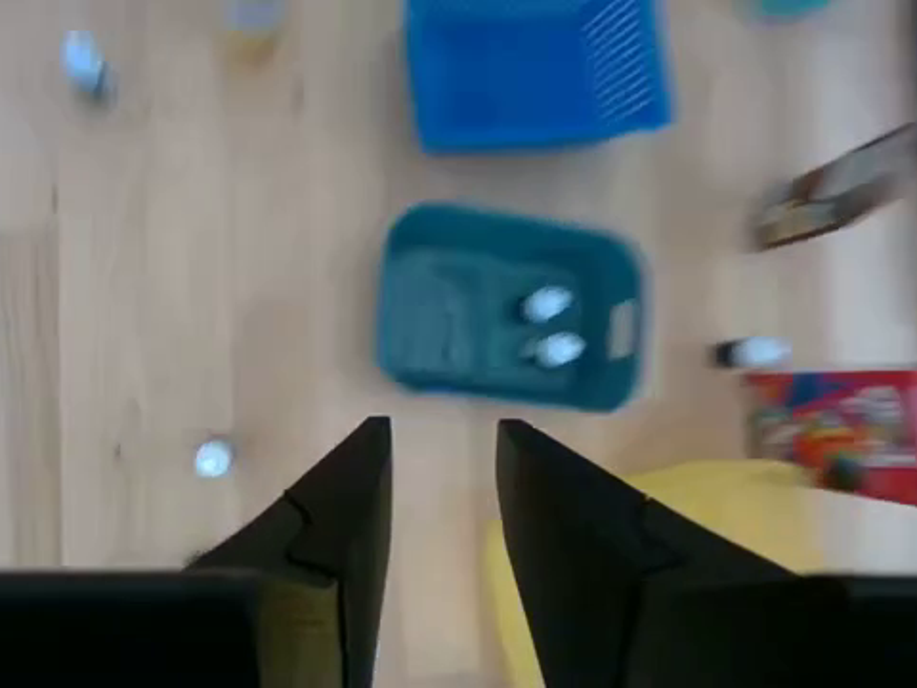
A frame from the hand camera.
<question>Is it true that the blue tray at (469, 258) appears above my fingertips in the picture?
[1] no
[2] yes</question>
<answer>[2]</answer>
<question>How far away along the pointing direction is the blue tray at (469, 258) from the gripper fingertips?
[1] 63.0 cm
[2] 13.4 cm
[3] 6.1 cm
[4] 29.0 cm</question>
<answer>[4]</answer>
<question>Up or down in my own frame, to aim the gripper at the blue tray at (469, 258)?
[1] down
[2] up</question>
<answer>[1]</answer>
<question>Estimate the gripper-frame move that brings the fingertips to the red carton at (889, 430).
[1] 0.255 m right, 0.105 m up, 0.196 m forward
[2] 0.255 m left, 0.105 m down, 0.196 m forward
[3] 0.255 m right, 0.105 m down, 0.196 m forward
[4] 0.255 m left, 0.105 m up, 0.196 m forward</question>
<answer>[3]</answer>
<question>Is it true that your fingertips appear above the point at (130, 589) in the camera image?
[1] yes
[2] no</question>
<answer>[1]</answer>
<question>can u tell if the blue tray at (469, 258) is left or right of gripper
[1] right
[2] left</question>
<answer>[1]</answer>
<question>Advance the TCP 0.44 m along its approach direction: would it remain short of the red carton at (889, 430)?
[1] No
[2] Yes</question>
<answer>[1]</answer>
